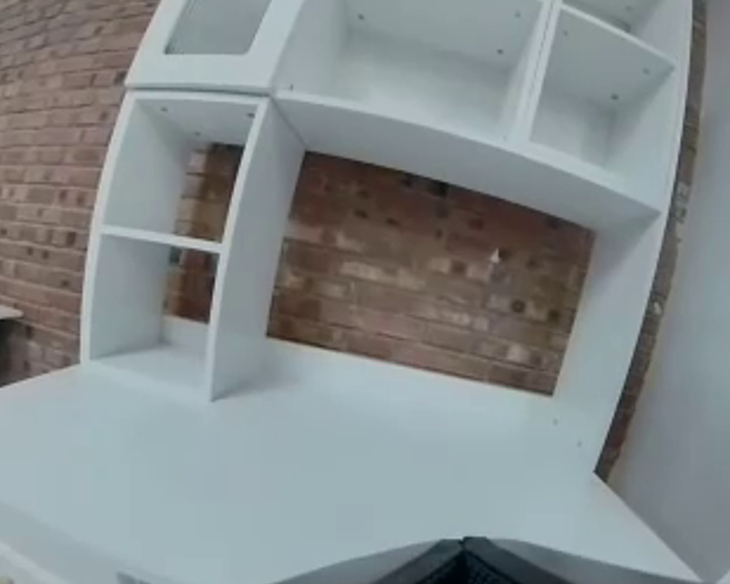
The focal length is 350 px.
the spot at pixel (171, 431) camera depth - 463 mm
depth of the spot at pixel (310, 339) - 892 mm
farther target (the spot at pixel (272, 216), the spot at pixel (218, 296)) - The spot at pixel (272, 216)
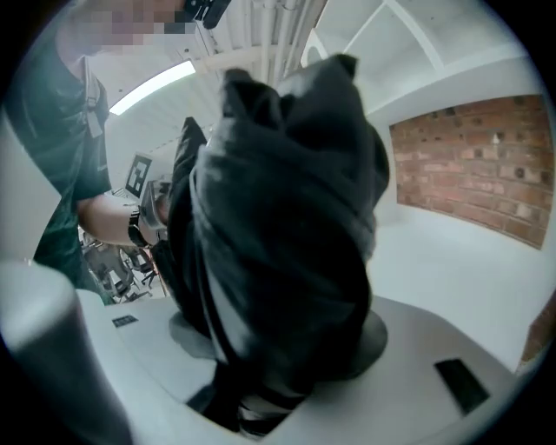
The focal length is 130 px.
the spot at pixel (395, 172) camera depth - 528 mm
